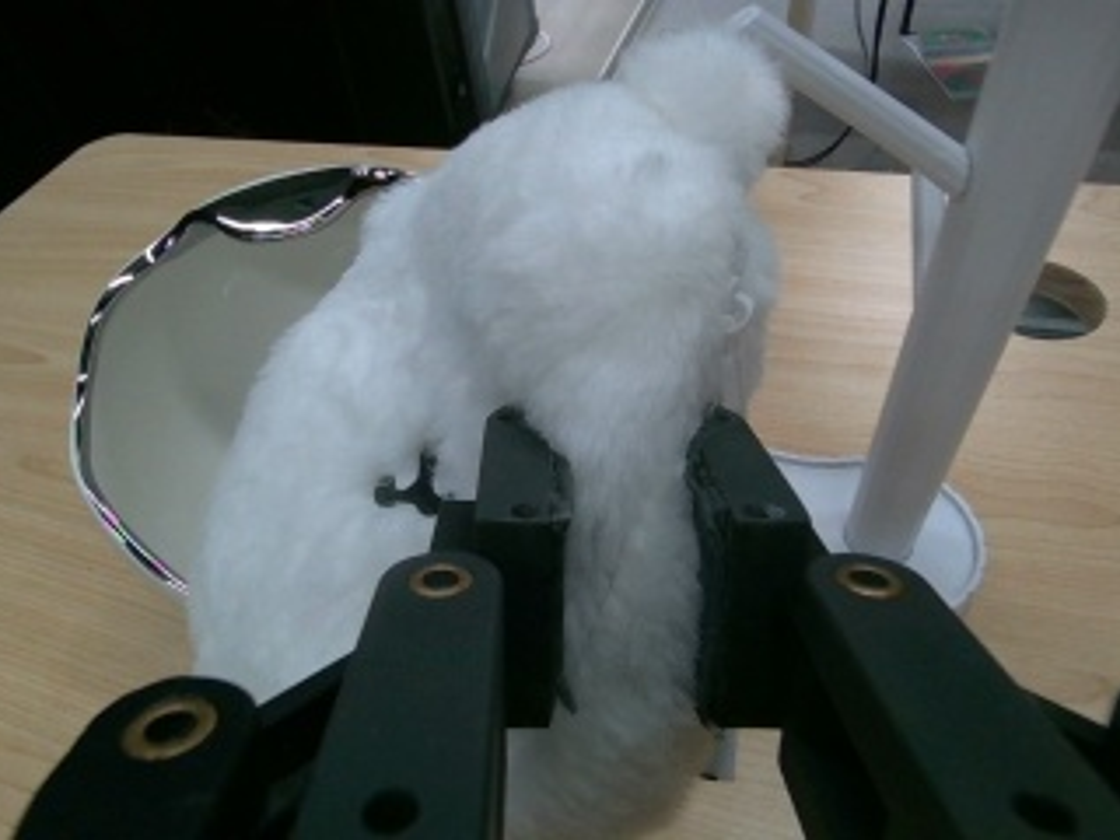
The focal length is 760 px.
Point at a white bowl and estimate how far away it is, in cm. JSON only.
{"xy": [197, 306], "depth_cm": 22.7}
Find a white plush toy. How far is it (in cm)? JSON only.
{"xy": [558, 288], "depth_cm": 9.1}
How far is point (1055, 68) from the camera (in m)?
0.12
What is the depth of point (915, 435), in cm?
18.3
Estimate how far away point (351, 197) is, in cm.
19.8
